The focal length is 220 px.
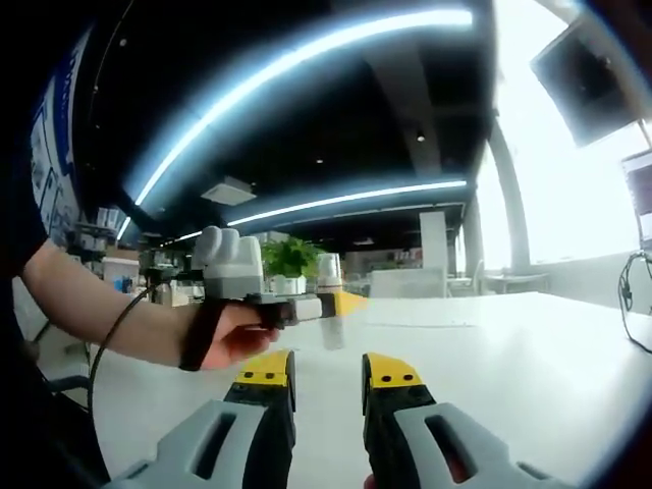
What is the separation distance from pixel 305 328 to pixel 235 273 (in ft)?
1.077

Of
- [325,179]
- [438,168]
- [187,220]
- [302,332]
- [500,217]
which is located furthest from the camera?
[187,220]

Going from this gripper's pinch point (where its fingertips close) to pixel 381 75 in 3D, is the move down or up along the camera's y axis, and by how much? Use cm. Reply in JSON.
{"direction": "up", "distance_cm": 187.7}

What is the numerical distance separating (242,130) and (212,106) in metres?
0.628

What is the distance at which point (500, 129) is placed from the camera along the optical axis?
1.664 metres

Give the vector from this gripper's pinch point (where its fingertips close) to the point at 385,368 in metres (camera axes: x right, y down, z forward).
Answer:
(0.010, -0.006, -0.047)

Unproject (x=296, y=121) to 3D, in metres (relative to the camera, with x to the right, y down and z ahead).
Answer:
(-0.492, -1.650, 2.372)

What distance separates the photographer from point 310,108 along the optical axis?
216.9cm

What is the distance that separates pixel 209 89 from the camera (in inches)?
61.77

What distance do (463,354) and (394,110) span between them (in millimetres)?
2687

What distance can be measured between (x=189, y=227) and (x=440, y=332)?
6209 millimetres

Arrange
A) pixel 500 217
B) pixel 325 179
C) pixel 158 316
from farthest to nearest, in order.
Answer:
pixel 325 179, pixel 500 217, pixel 158 316

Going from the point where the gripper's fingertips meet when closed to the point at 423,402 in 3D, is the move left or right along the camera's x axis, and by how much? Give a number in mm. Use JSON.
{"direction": "right", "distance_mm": 19}

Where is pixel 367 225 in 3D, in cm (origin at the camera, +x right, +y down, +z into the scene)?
(77.9, -63.4, 528.2)

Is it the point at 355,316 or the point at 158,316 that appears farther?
the point at 355,316

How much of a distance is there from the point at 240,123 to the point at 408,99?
2093mm

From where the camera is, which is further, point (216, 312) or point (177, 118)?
point (177, 118)

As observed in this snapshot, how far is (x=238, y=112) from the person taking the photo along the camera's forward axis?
6.797ft

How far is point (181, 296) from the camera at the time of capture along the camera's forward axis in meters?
0.657

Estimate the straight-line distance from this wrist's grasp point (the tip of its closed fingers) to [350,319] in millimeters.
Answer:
495

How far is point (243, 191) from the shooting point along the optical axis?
12.535ft

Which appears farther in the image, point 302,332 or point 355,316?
point 355,316

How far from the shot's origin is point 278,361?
0.300 feet

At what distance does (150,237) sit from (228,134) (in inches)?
173.57

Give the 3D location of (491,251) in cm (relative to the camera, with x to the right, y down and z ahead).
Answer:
(246.5, -0.5, 279.0)

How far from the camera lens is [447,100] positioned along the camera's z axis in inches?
74.44

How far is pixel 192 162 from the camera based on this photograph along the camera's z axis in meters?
2.828
